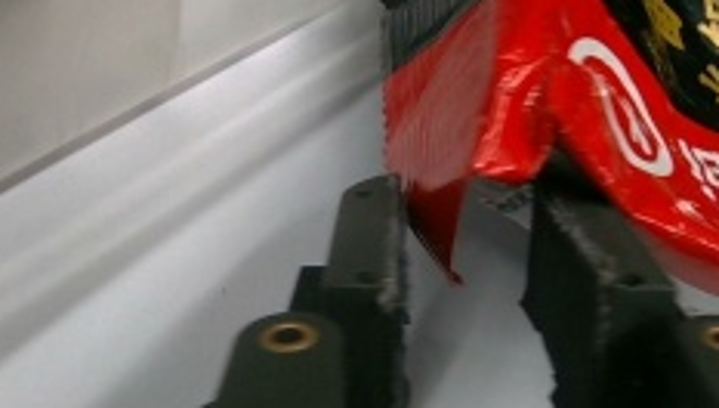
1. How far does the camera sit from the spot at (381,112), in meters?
0.173
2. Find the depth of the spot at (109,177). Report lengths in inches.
5.6
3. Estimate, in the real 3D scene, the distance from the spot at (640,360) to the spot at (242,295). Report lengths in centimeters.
8.1
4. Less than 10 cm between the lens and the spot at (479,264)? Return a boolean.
False
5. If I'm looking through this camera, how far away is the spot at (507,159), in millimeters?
86
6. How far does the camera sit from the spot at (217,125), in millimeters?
158
